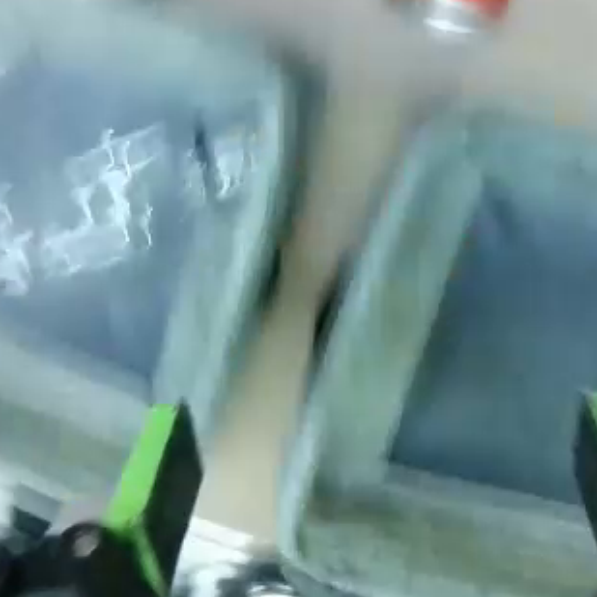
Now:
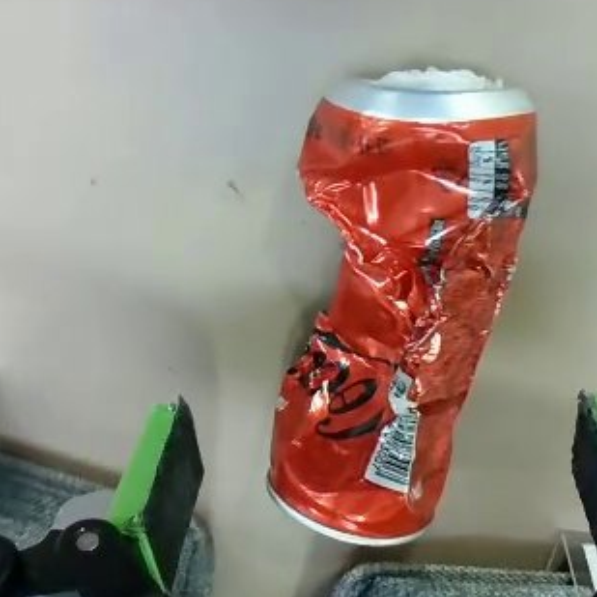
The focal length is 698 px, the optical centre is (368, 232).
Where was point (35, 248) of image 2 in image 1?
out of view
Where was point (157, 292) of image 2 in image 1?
out of view
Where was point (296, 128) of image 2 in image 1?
out of view
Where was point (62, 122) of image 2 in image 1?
out of view
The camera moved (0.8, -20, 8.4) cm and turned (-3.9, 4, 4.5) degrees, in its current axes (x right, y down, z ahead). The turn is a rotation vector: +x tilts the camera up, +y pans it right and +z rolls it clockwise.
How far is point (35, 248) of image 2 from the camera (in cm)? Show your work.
Match in image 1: out of view, so can't triangulate
Estimated depth ≈ 20.4 cm
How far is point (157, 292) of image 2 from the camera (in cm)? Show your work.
Match in image 1: out of view, so can't triangulate
Estimated depth ≈ 20.9 cm
